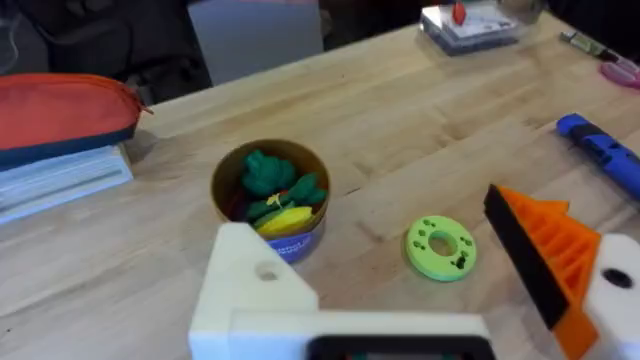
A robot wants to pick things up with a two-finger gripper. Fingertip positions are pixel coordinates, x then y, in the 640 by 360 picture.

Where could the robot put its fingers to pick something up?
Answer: [[441, 251], [476, 274]]

